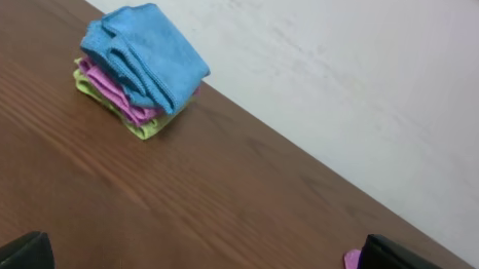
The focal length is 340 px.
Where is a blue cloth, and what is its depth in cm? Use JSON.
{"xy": [135, 43], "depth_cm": 35.7}
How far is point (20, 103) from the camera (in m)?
0.333
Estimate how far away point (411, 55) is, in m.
0.571
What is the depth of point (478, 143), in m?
0.599
